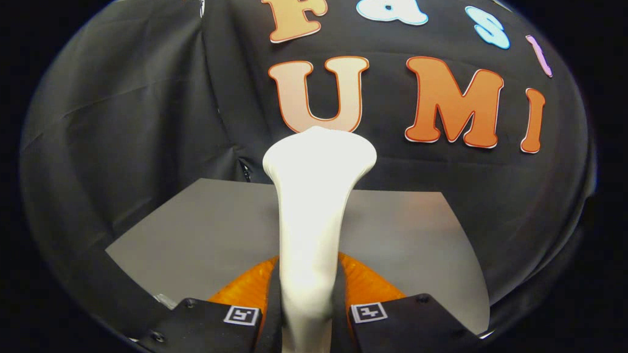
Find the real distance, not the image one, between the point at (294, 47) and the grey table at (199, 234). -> Estimated: 67.6 cm.
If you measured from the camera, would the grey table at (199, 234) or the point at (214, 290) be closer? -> It looks like the point at (214, 290) is nearer.
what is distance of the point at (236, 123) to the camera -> The point at (236, 123) sits about 77.2 cm away.
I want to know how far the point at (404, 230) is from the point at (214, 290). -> About 24.0 cm apart.
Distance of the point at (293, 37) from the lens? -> Looks like 51.5 cm.
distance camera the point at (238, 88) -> Approximately 69.3 cm.
